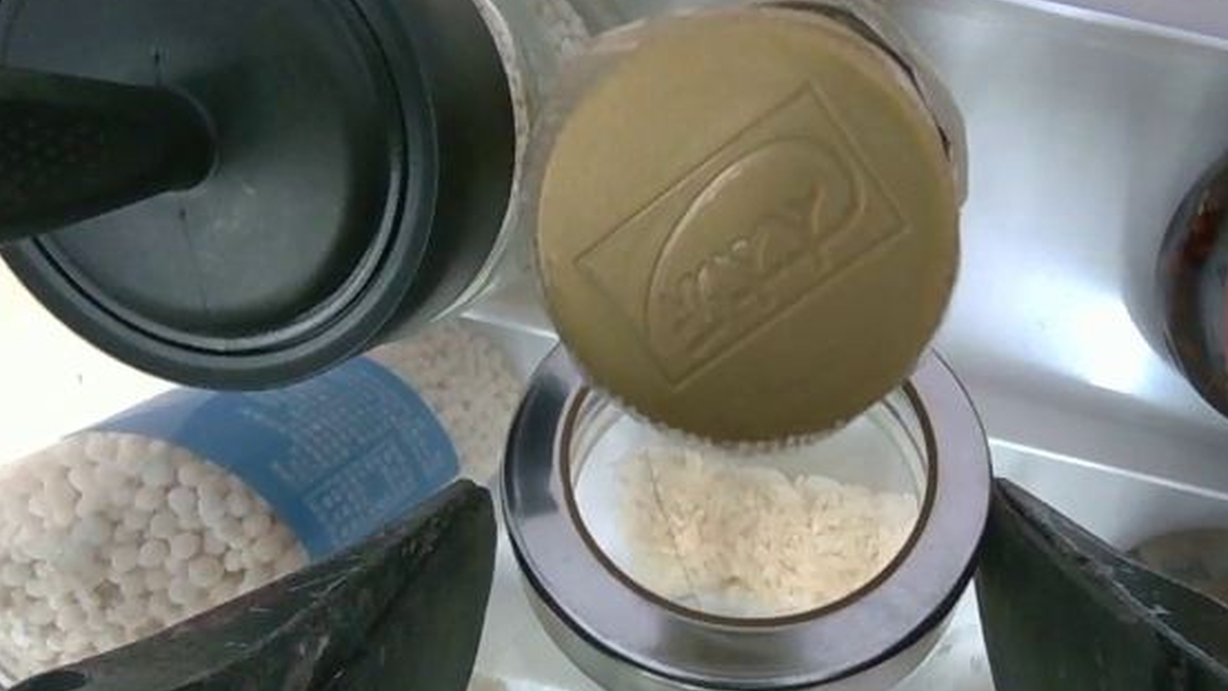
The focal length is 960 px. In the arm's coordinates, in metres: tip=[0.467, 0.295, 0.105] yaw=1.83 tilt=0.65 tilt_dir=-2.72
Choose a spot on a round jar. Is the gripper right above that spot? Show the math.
Round jar: pixel (733, 674)
Spot straight below the gripper: (732, 496)
Error right in the image ≈ 0.005 m
Error up in the image ≈ -0.009 m
Image right, in the arm's axes = (cos(yaw), sin(yaw)) = (cos(1.83), sin(1.83)) = (-0.256, 0.967)
Image up, in the arm's axes = (-sin(yaw), cos(yaw)) = (-0.967, -0.256)
Move = error right · image right + error up · image up = 0.005 · (-0.256, 0.967) + (-0.009) · (-0.967, -0.256) = (0.007, 0.007) m
New position = tip + move = (0.467, 0.295) + (0.007, 0.007) = (0.474, 0.302) m
Length of the move = √(0.007² + 0.007²) = 0.010 m
Lined up (within 0.02 m)? 0.010 < 0.02, so yes
